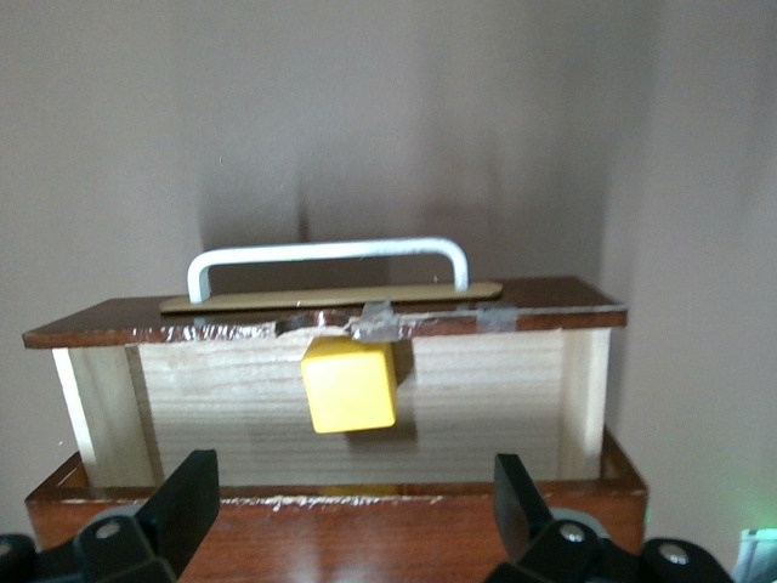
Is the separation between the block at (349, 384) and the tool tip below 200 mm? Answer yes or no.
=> Yes
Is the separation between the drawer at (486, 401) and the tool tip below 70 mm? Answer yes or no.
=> No
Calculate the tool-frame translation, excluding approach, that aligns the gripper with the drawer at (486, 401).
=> 79 mm right, 35 mm down
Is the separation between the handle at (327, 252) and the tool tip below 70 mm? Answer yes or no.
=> No
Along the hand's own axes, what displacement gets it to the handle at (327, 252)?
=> 25 mm left, 71 mm up, 116 mm forward
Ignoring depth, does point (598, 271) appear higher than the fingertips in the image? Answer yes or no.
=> Yes
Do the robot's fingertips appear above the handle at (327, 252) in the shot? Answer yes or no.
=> No
